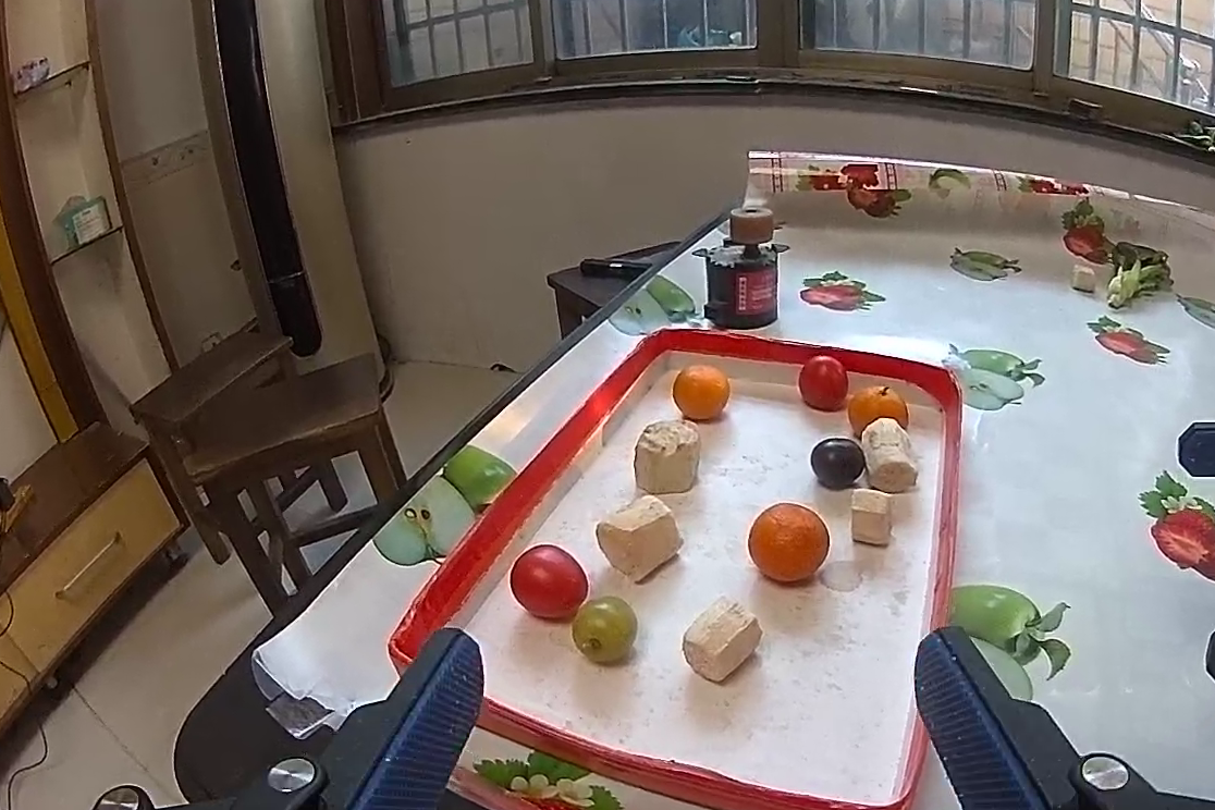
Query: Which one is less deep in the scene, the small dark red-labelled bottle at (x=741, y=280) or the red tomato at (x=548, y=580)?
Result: the red tomato
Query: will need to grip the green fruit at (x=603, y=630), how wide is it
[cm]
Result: approximately 2.6 cm
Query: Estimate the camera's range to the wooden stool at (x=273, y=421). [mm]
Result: approximately 1019 mm
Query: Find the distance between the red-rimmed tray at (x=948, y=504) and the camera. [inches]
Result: approximately 12.3 in
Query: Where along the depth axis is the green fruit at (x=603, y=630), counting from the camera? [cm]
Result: approximately 25.5 cm
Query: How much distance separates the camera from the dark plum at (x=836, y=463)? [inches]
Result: approximately 13.6 in
